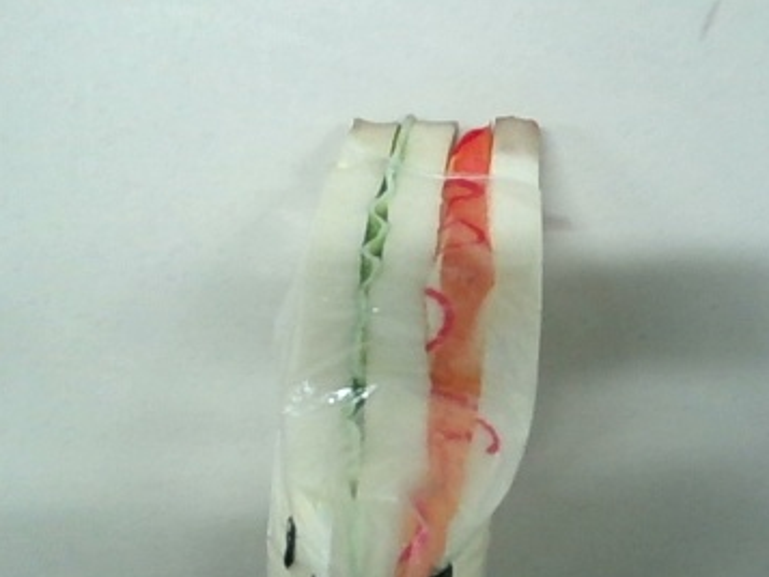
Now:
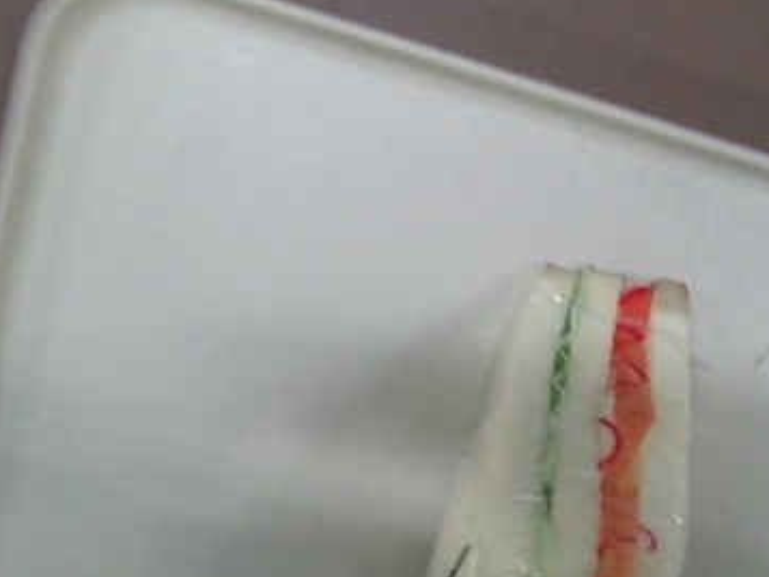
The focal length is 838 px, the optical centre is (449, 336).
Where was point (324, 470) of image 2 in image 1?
[227, 324]
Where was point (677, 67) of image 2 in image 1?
out of view
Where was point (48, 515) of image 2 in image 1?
out of view
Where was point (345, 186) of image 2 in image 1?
out of view
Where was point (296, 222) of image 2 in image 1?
[91, 32]
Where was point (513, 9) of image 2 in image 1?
out of view
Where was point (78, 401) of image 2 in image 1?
out of view
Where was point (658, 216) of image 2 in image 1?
out of view
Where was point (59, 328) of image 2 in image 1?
out of view
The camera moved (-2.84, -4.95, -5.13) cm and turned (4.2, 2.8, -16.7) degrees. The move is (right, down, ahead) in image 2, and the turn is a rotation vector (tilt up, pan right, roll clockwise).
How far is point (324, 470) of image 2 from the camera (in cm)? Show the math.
Match in image 1: (227, 324)
Lens distortion: small
Corrected for the turn = (227, 324) rotated by (-4.2, -2.8, 16.7) degrees = (188, 315)
Disparity in y = 315 − 470 = -155 px
Pixels from centre = 315 − 336 = -21 px
Depth = (focal length × move down − pixels from centre × move ahead) / disparity = (838 × (-4.95) − (-21) × (-5.13)) / (-155) = (-4148.1 − 107.73) / (-155) = -4255.83 / (-155) = 27.5 cm
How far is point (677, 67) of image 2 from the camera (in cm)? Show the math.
Match in image 1: out of view, so can't triangulate
Depth ≈ 25.5 cm
